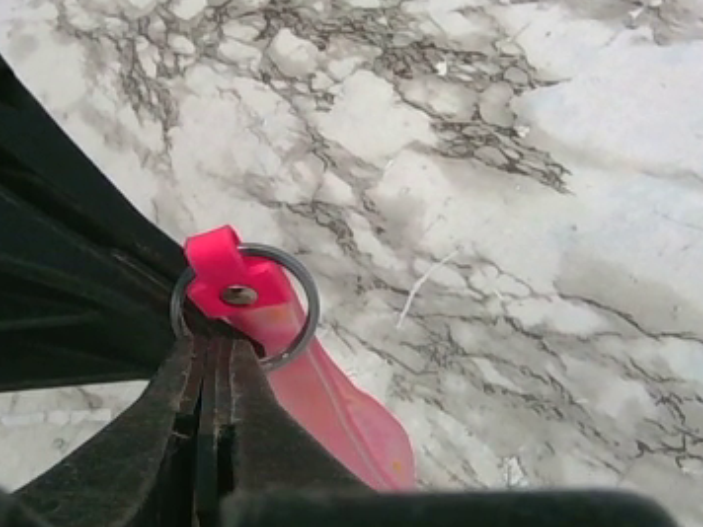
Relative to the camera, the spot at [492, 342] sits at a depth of 308 millimeters.
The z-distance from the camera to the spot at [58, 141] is 154 millimeters.
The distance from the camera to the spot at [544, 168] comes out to 337 millimeters.
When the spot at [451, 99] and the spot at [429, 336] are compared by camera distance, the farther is the spot at [451, 99].
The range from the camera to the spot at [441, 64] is 380 millimeters.
